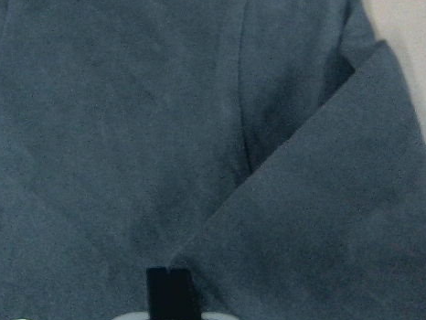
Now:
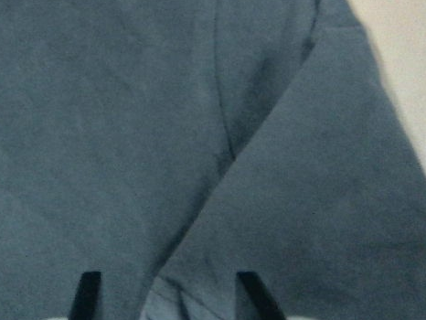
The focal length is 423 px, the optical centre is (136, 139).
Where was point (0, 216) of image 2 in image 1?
[25, 214]
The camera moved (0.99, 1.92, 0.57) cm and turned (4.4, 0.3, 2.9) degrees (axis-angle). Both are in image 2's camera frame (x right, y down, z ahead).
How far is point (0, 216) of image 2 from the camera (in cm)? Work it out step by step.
Same point in image 1: (25, 214)
Lens distortion: small
Corrected for the turn = (25, 214) rotated by (-4.4, -0.3, -2.9) degrees = (26, 254)
Shift in y = 254 - 216 = 38 px
Pixels from centre = 254 - 139 = 115 px
Depth = (focal length · move down - pixels from centre · move ahead) / shift = (423 · 1.92 - 115 · 0.57) / 38 = (812.16 - 65.55) / 38 = 746.61 / 38 = 19.6 cm
